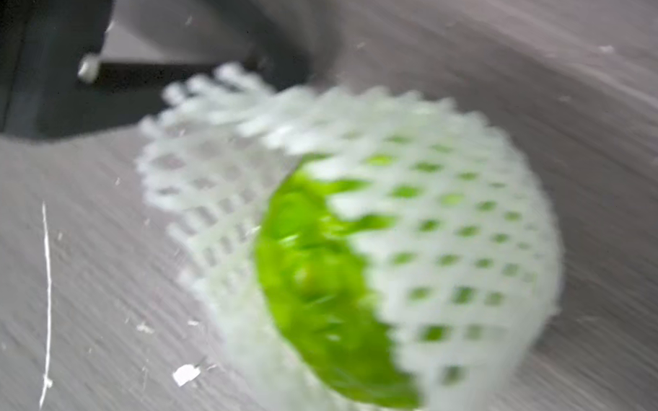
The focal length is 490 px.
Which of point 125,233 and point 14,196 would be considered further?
point 14,196

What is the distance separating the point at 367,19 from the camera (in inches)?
6.82

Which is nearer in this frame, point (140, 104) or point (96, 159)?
point (140, 104)

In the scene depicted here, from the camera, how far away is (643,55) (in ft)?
0.43

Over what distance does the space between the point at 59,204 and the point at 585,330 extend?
0.22 m

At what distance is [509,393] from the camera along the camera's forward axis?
14.9 cm

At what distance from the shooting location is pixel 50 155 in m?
0.24

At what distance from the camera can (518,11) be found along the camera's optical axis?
5.88 inches

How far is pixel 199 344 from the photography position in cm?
20.0

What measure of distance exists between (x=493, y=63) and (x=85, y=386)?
20.1cm

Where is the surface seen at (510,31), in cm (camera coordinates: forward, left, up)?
(15.0, -6.0, 5.4)

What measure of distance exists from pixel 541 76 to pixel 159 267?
6.33 inches

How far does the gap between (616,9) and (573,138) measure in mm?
40

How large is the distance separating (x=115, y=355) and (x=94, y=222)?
5.2cm

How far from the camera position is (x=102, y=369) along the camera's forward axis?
0.723ft

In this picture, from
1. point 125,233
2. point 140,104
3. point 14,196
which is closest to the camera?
point 140,104

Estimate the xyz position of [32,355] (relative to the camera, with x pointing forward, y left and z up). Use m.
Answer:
(0.237, 0.123, -0.059)

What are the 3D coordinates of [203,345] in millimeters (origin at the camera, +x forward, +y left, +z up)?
(199, 45, -49)

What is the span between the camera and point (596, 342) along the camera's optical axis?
0.14m

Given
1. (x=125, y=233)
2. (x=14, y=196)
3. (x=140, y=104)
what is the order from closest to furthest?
(x=140, y=104), (x=125, y=233), (x=14, y=196)

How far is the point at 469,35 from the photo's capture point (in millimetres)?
157

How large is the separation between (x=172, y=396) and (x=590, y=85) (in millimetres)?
186
